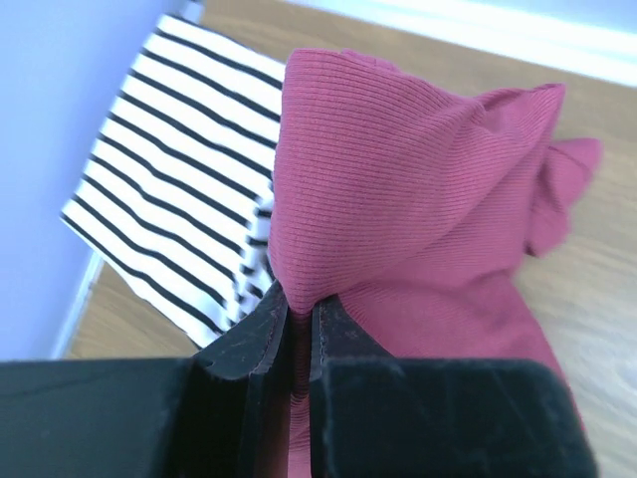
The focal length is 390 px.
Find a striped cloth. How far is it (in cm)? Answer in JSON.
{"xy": [171, 201], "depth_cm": 27.8}
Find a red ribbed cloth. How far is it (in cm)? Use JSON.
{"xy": [416, 189], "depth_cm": 12.6}
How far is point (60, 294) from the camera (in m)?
0.37
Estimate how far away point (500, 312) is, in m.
0.20
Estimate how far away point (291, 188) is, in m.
0.11
